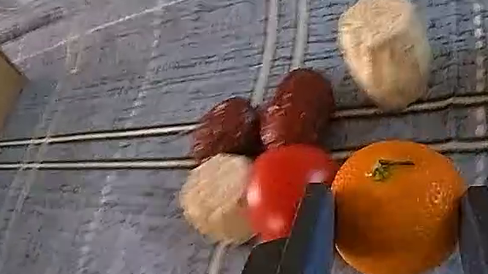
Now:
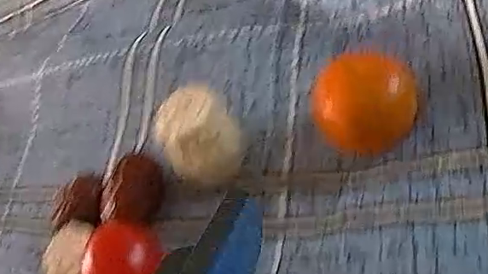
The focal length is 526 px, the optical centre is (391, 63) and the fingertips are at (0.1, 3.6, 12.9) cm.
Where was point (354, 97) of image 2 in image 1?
out of view
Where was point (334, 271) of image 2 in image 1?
out of view
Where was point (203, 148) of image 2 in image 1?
[396, 61]
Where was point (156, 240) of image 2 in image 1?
[333, 166]
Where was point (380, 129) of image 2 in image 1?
out of view
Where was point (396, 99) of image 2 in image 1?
out of view
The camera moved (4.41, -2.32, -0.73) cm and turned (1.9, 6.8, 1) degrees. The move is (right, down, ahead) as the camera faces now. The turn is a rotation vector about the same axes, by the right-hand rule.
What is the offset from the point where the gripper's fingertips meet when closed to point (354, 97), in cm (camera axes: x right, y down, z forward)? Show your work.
Match in image 1: out of view, so can't triangulate
Depth: about 15.7 cm
Right of the camera = (x - centre x) * depth / focal length = (354 - 391) * 15.7 / 526 = -1.1 cm
Down from the camera = (y - centre y) * depth / focal length = (97 - 63) * 15.7 / 526 = 1.0 cm
From the fingertips = (right, down, depth) - fingertips = (-1.1, 1.0, 15.7) - (0.1, 3.6, 12.9) = (-1.2, -2.6, 2.8) cm
Between the fingers? no
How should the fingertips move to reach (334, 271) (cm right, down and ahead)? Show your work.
Match in image 1: out of view, so can't triangulate
Depth: about 14.4 cm
Right of the camera: about -1.7 cm
Down from the camera: about 6.0 cm
From the fingertips = (right, down, depth) - fingertips = (-1.7, 6.0, 14.4) - (0.1, 3.6, 12.9) = (-1.8, 2.4, 1.5) cm
Between the fingers? no
